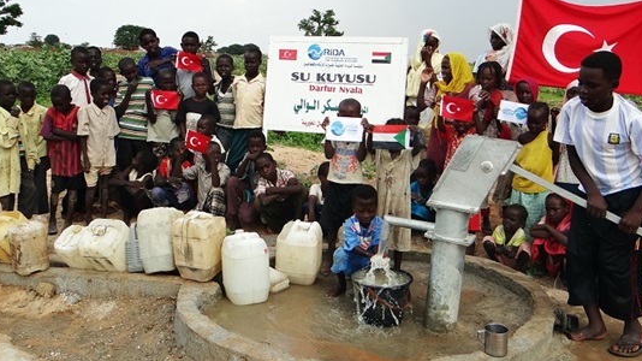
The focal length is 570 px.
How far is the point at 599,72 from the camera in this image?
3.16 meters

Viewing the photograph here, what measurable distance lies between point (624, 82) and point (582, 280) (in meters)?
3.04

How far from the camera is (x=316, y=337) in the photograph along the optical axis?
12.1 ft

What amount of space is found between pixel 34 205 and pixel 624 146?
18.7 ft

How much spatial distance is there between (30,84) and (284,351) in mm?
4259

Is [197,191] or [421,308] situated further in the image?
[197,191]

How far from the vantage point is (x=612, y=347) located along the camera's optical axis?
3604 mm

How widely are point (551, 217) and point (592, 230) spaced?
5.09 feet

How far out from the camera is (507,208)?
17.4 ft

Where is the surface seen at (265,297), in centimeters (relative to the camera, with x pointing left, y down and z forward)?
(41, 86, 416)

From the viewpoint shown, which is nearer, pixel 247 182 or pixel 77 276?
pixel 77 276

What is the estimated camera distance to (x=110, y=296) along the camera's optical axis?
4430 mm

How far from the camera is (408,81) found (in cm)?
695

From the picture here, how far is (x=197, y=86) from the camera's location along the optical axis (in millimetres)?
6149

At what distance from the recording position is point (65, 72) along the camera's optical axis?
58.4 ft

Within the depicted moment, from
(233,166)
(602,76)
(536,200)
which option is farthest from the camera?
(233,166)

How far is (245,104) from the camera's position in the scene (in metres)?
6.36

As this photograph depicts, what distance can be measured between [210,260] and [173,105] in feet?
8.25

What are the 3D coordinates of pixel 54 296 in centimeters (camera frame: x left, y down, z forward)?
(211, 92, 450)

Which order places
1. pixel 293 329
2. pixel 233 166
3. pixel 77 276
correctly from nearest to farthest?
pixel 293 329
pixel 77 276
pixel 233 166

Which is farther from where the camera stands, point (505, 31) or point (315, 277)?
point (505, 31)

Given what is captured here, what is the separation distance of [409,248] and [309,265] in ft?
2.77

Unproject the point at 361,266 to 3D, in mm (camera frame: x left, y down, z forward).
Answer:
(-309, 661, 4365)
